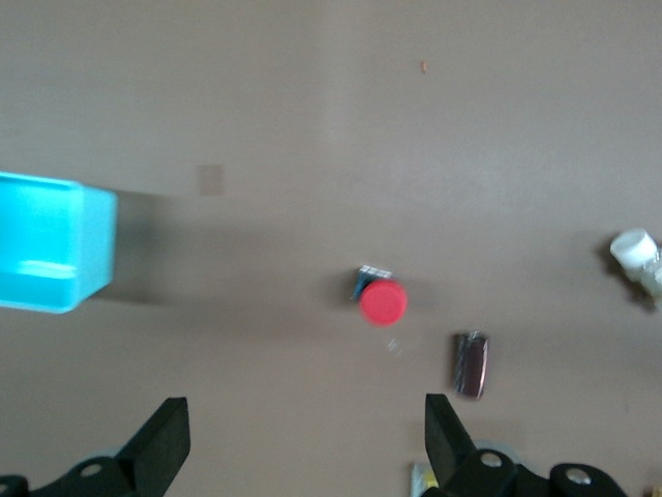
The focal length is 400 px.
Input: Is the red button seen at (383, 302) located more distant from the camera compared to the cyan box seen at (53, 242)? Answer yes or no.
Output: no
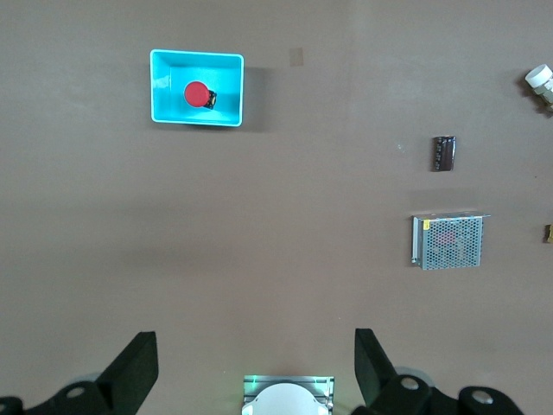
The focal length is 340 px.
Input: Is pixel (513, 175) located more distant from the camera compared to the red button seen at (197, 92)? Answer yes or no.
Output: yes
